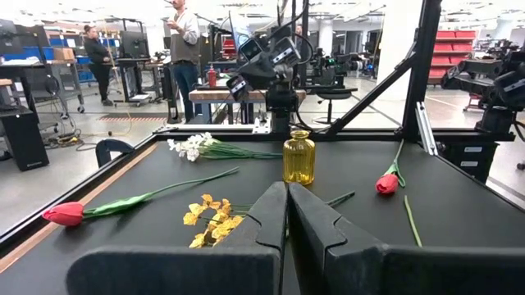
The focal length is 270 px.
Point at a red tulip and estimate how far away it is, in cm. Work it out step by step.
Position in the image: (64, 214)
Endpoints: (63, 203), (63, 224)
Apparent size = 224 - 203 = 21 px
Actual size ≈ 3.2 cm
Depth = focal length × actual size / apparent size = 270 × 3.2 / 21 = 41.1 cm
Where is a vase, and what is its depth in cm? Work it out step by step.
Position in the image: (299, 147)
Endpoints: (283, 157), (314, 157)
Apparent size = 314 - 283 = 31 px
Actual size ≈ 6.0 cm
Depth = focal length × actual size / apparent size = 270 × 6.0 / 31 = 52.3 cm
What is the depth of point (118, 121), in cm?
441.2
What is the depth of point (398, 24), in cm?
389.6
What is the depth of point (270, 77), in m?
0.555
